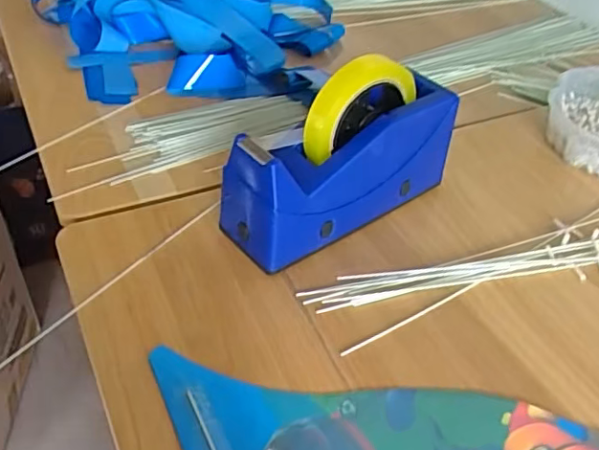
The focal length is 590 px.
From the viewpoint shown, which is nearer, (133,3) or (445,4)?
(133,3)

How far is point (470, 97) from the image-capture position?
684 mm

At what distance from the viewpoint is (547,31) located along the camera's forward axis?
81.6 centimetres

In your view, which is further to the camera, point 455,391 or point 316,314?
point 316,314

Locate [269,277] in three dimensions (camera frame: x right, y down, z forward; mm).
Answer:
(-23, 39, 449)

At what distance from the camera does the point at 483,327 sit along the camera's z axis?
1.435 ft

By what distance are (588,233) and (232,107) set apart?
36.7 cm

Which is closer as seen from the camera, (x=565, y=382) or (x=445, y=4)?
(x=565, y=382)

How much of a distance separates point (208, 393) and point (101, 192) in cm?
22.6

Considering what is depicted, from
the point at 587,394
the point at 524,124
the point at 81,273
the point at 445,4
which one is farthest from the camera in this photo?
the point at 445,4

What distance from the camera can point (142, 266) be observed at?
1.486 ft

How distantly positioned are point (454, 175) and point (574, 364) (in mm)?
214

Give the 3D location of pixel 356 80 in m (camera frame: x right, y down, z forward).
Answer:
(0.041, -0.105, 0.432)

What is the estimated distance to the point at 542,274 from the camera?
1.568ft

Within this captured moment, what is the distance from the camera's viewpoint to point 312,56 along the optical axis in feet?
2.44

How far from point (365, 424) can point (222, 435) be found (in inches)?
3.45

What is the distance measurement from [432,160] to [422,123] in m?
0.05

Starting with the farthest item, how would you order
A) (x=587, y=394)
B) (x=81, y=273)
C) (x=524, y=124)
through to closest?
1. (x=524, y=124)
2. (x=81, y=273)
3. (x=587, y=394)

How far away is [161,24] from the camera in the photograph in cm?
73.3

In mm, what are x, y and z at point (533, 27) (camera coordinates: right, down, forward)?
(327, -276, 831)

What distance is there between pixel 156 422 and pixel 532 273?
310mm

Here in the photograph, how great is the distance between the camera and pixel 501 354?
1.378ft

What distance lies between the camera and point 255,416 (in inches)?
14.39
